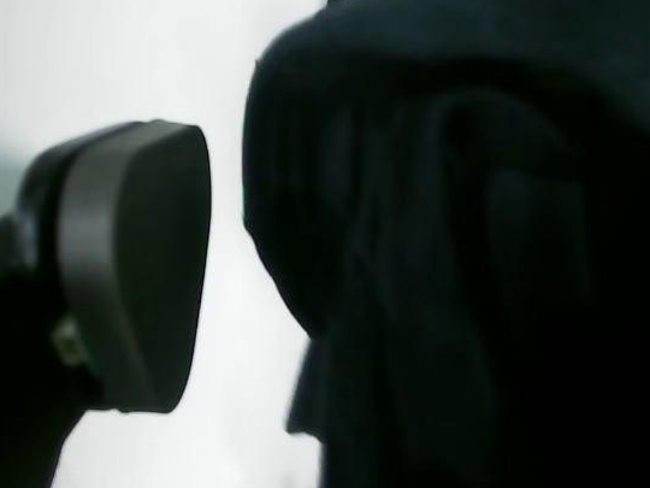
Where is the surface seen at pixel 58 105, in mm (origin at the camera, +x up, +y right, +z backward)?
(62, -117, -304)

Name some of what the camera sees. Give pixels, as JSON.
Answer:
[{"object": "T-shirt", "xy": [581, 41]}]

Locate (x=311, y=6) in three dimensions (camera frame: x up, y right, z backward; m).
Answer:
(0.082, -0.004, -0.228)

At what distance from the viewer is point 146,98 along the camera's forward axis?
0.895 feet

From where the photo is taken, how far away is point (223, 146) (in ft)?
0.822

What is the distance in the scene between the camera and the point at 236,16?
0.246m

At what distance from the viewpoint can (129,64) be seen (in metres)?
0.278

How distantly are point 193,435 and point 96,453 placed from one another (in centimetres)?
5.7

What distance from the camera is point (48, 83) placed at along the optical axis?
1.009 feet

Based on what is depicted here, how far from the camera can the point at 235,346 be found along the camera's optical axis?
0.250 metres

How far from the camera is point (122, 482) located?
0.934 ft

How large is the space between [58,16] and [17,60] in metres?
0.034

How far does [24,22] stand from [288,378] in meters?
0.211

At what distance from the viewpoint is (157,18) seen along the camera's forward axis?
10.62 inches
